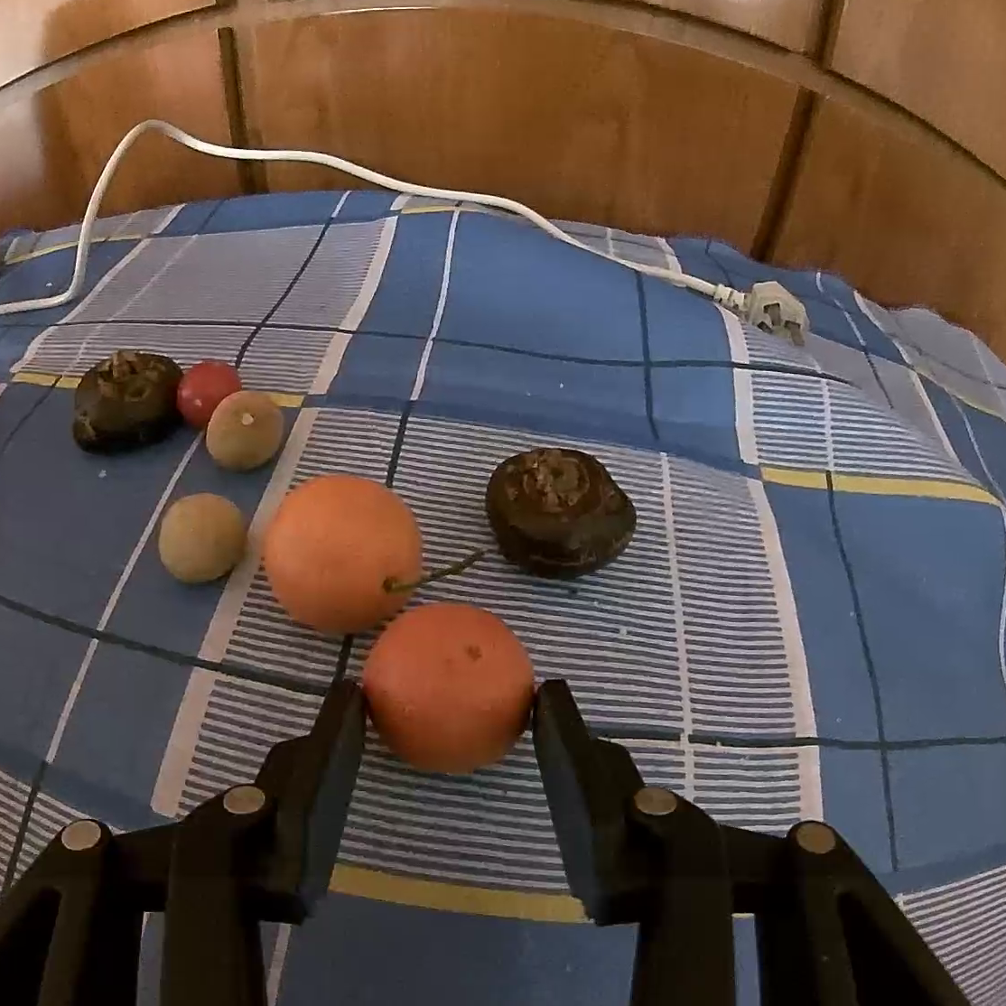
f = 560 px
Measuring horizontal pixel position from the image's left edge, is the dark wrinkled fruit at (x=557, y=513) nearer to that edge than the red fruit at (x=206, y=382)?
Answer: No
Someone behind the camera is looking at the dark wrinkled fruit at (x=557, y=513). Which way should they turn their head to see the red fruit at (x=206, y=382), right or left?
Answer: Left
